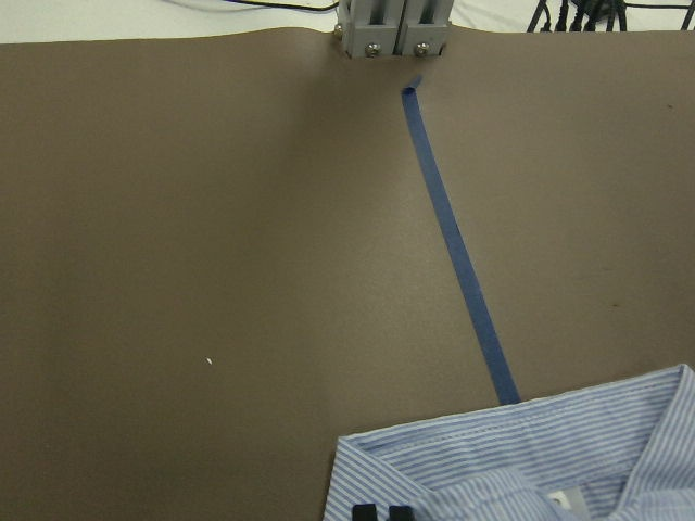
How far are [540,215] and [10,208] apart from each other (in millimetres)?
274

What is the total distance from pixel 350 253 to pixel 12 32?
1.382 feet

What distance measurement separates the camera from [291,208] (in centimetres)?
26.4

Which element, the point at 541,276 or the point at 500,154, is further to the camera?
the point at 500,154

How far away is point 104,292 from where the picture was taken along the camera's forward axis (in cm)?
22.9

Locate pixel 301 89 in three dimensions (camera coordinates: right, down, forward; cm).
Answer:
(-2.9, -10.7, 30.9)

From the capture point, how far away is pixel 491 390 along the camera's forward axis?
8.92 inches

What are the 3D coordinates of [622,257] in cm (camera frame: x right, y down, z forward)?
(14.8, -0.3, 27.2)

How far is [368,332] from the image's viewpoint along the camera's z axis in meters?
0.23

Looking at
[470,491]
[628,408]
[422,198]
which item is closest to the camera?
[470,491]

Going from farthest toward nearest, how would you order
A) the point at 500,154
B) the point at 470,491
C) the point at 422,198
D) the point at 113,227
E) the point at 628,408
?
the point at 500,154
the point at 422,198
the point at 113,227
the point at 628,408
the point at 470,491

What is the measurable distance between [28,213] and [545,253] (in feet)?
0.86

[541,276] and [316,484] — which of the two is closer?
[316,484]

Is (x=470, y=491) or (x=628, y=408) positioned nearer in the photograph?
(x=470, y=491)

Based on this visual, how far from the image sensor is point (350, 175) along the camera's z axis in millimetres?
280

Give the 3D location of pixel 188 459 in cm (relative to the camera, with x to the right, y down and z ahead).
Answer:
(-6.3, 7.7, 19.8)

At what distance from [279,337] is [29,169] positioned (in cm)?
15.8

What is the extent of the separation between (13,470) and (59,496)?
21 millimetres

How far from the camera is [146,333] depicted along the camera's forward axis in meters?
0.22

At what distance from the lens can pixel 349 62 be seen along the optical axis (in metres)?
0.32

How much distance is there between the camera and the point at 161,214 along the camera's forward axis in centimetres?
25.4

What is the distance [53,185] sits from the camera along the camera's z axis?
25.6cm

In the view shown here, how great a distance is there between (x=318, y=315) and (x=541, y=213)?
0.14 meters
